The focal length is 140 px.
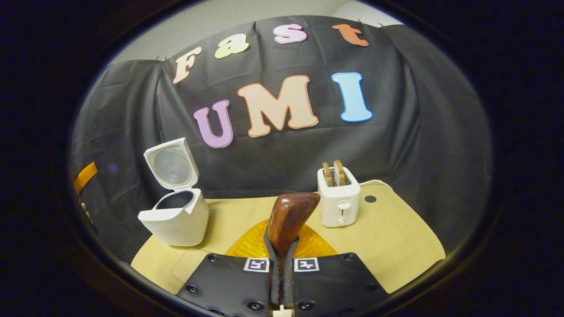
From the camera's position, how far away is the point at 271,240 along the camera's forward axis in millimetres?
92

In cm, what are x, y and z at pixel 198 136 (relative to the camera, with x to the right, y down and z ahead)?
(-49.8, -17.7, 73.0)

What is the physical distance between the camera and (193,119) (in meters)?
0.70

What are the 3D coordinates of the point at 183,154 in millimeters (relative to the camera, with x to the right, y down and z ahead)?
(-398, -34, 467)

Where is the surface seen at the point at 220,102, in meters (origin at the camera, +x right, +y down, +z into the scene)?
(-0.335, -0.365, 0.649)

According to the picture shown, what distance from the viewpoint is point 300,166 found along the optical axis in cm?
72.4

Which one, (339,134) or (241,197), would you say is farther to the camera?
(241,197)

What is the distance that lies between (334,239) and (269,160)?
526 millimetres

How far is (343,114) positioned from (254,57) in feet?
1.93

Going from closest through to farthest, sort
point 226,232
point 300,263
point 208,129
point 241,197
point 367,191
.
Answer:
1. point 300,263
2. point 226,232
3. point 367,191
4. point 208,129
5. point 241,197

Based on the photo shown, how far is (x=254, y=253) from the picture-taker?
0.251 feet

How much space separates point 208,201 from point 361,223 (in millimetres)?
750

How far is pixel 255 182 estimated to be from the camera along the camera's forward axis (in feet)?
2.60

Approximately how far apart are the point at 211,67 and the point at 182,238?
96.8cm

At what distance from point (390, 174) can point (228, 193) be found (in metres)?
0.98

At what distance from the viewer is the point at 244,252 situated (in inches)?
3.04

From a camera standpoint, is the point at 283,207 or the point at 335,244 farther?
the point at 335,244

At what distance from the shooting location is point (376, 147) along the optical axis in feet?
1.96

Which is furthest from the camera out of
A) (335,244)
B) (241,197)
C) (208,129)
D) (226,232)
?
(241,197)

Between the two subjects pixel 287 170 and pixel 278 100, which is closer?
pixel 278 100

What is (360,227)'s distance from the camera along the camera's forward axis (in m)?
0.38

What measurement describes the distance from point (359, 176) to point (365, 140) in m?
0.21

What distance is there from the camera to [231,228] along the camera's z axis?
0.48 metres
